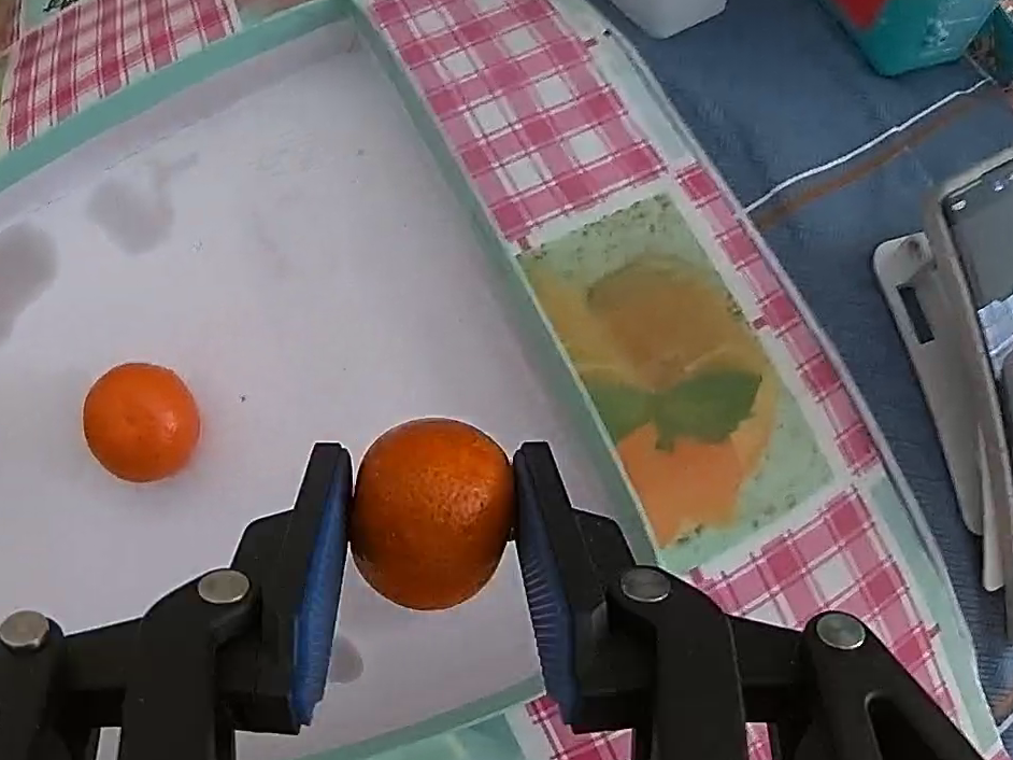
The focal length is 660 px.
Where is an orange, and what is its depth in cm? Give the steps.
Position in the image: (433, 512)
Endpoints: (352, 503), (512, 526)
Size in the image = √((512 − 352)² + (526 − 503)²) = 162 px
Physical size ≈ 2.6 cm
Distance from the camera = focal length × physical size ÷ size in the image = 660 × 2.6 ÷ 162 = 10.6 cm
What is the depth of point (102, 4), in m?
0.31
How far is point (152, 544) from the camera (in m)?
0.19
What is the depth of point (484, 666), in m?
0.17
